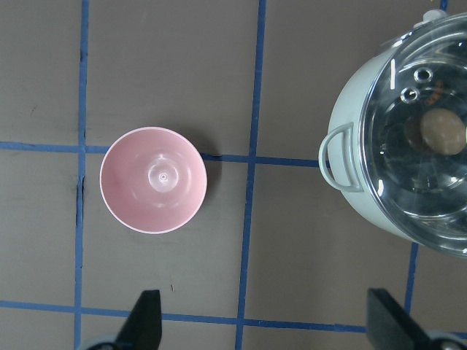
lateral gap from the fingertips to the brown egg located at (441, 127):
right: 0.24 m
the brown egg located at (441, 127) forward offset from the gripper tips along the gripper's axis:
0.26 m
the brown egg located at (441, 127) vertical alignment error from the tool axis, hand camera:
up: 0.09 m
